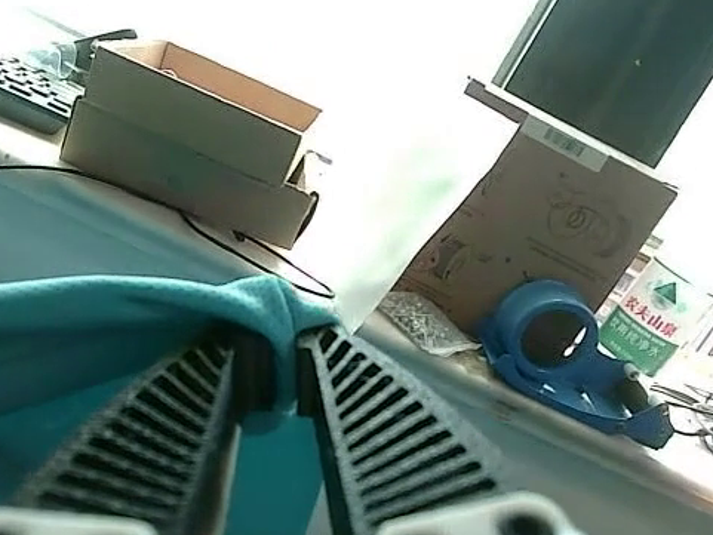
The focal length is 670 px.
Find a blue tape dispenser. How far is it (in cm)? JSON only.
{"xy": [534, 351], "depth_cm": 55.9}
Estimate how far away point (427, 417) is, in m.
0.097
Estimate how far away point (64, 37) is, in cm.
79.4
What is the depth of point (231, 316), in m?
0.125
